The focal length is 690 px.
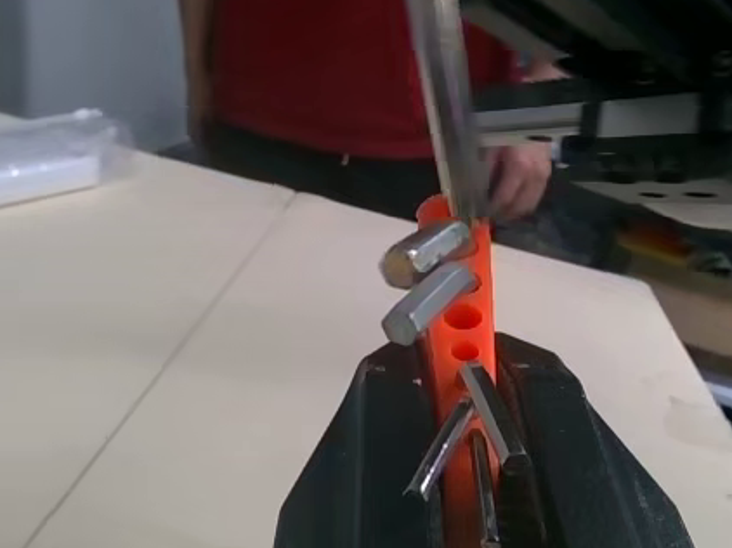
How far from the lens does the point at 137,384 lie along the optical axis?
380 millimetres

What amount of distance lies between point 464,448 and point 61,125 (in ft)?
2.257

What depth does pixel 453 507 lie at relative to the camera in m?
0.074

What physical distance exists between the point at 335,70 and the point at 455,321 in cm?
77.8

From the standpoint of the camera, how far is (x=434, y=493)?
0.064m

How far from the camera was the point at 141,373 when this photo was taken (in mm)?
391

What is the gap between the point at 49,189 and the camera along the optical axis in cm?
58.3

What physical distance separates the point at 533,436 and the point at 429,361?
0.056 feet

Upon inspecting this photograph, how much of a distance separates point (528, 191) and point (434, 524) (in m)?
0.696

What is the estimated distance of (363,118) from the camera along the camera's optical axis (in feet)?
2.703

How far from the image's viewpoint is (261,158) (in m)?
0.868

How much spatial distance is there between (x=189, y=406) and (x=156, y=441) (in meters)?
0.033

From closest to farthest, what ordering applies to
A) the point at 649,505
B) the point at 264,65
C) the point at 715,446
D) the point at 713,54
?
1. the point at 649,505
2. the point at 713,54
3. the point at 715,446
4. the point at 264,65

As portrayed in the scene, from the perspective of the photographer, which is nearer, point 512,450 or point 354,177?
point 512,450

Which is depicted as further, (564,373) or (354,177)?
(354,177)

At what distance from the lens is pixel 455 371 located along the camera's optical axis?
0.260 ft

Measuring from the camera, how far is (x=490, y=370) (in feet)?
0.262

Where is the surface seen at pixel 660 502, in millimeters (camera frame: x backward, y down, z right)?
(-64, 22, 28)

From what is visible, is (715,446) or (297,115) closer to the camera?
(715,446)

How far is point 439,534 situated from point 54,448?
12.27 inches

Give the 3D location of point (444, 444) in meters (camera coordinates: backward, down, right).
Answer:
(-0.069, 0.017, 0.008)

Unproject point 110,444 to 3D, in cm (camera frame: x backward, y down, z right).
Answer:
(-33.4, 8.4, -12.5)

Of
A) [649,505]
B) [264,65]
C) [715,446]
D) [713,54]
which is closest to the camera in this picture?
[649,505]
